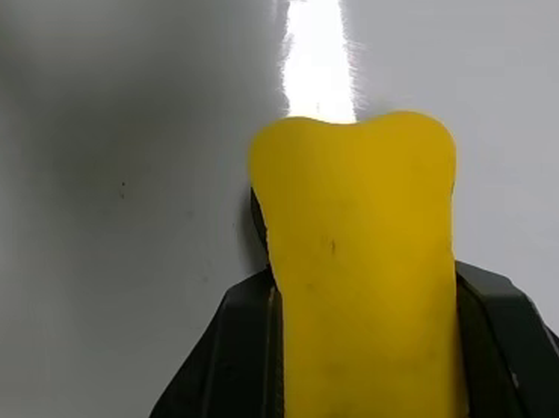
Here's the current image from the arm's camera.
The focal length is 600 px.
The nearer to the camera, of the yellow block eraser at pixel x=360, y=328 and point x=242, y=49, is the yellow block eraser at pixel x=360, y=328.
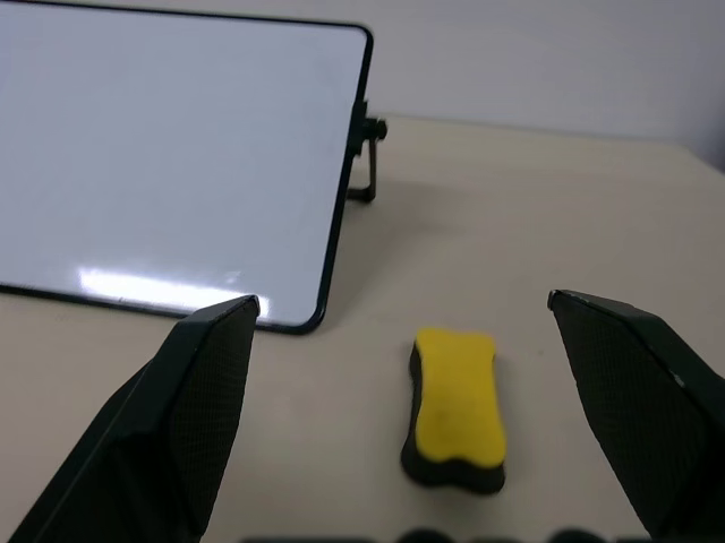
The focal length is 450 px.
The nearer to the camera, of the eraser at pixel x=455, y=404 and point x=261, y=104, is the eraser at pixel x=455, y=404.
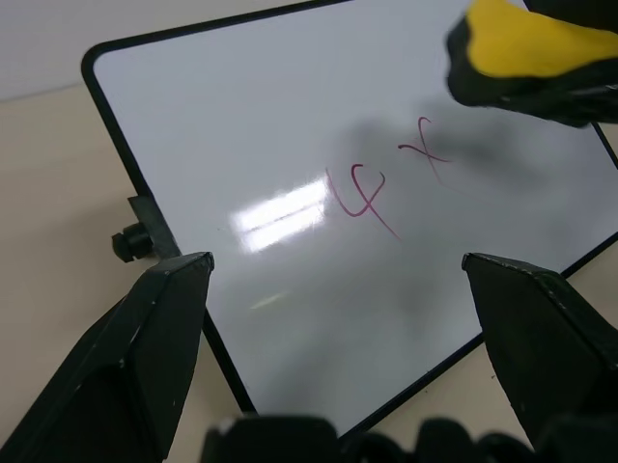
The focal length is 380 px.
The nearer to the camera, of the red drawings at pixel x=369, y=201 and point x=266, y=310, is point x=266, y=310.
